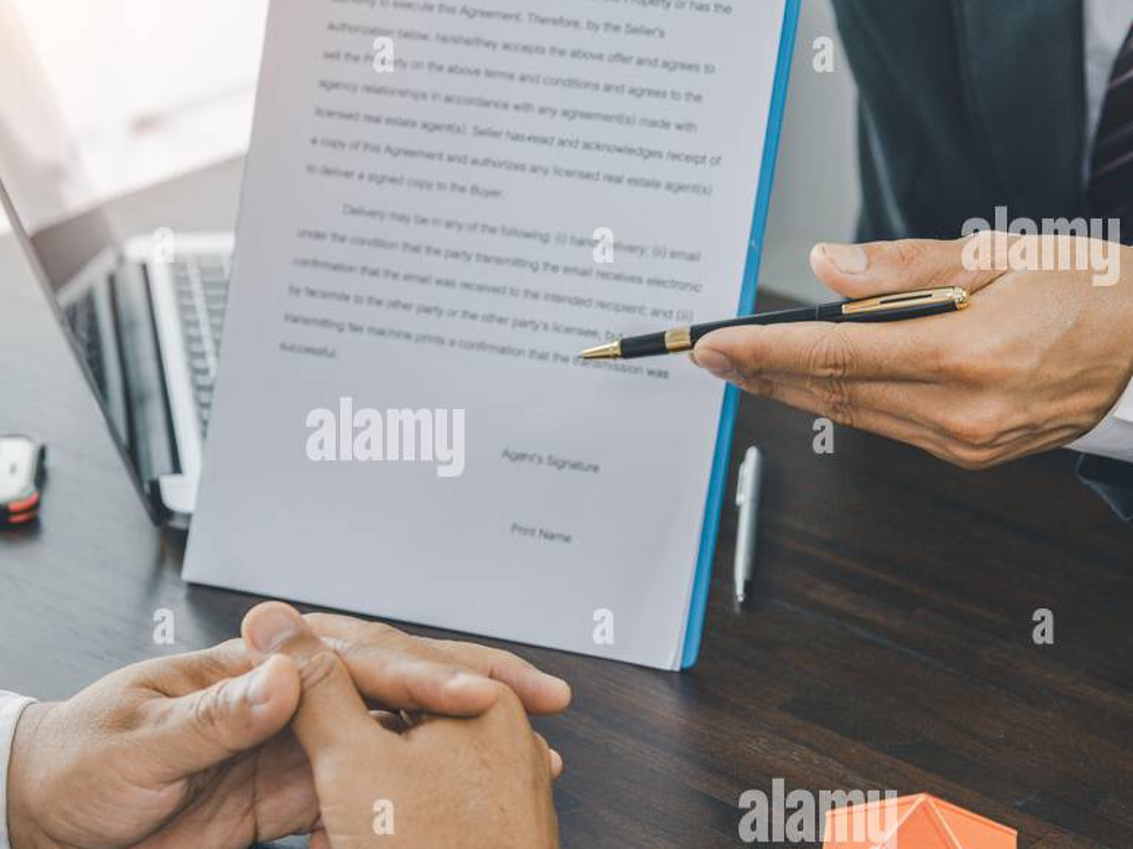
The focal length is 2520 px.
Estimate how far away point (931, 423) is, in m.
0.933
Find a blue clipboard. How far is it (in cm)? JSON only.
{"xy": [777, 93], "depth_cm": 92.1}
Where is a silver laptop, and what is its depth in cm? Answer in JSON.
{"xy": [74, 235], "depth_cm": 105.7}
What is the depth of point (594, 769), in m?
0.893
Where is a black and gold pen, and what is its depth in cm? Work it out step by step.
Location: (793, 314)
Edge pixels: (581, 352), (965, 295)
Size in the image = sqrt((965 - 581)**2 + (352 - 295)**2) = 388 px
Actual size ~ 14.2 cm
Distance from the camera = focal length * actual size / size in the image = 2520 * 14.2 / 388 = 92.2 cm
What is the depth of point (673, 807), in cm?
87.4
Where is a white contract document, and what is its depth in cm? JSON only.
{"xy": [499, 255], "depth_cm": 95.5}
